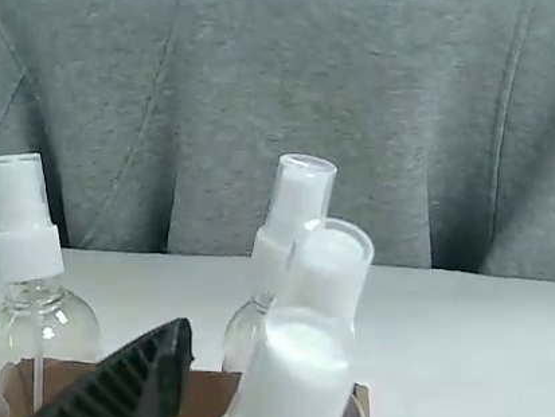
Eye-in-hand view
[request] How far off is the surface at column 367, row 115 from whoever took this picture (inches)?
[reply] 16.6 in.
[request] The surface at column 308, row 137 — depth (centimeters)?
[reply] 43.3 cm.
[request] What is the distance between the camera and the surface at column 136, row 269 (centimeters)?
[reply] 46.7 cm.
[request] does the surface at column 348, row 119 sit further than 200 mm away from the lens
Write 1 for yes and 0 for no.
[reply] 1
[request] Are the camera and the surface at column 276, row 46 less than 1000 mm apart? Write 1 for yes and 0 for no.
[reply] 1
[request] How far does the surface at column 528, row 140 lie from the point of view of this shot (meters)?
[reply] 0.418 m.
